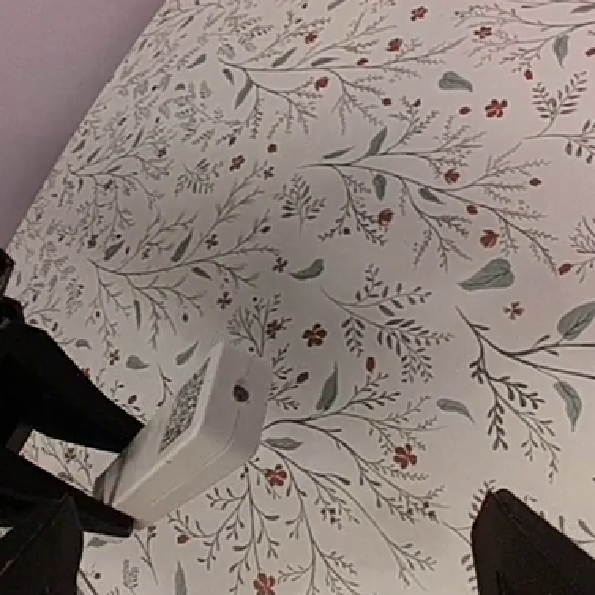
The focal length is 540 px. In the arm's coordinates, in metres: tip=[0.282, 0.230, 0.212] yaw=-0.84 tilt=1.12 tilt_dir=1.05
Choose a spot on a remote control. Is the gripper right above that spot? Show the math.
Remote control: pixel (187, 430)
Going straight down, the gripper lands at: (490, 539)
Offset right in the image ≈ -0.045 m
Offset up in the image ≈ 0.034 m
Image right, in the arm's axes = (cos(yaw), sin(yaw)) = (cos(-0.84), sin(-0.84)) = (0.667, -0.745)
Image up, in the arm's axes = (-sin(yaw), cos(yaw)) = (0.745, 0.667)
Move = offset right × image right + offset up × image up = -0.045 × (0.667, -0.745) + 0.034 × (0.745, 0.667) = (-0.005, 0.056) m
Target = tip + move = (0.282, 0.230) + (-0.005, 0.056) = (0.277, 0.286) m
Distance to move = √((-0.005)² + 0.056²) = 0.056 m
Lined up (within 0.02 m)? 0.056 ≥ 0.02, so no
